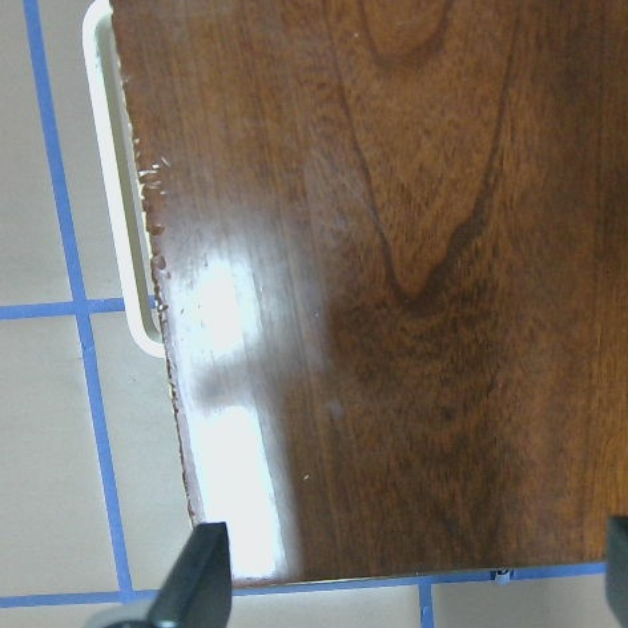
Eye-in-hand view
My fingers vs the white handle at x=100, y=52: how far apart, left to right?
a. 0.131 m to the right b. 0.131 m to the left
b. 0.131 m to the left
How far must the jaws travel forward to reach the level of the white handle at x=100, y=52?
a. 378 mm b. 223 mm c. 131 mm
c. 131 mm
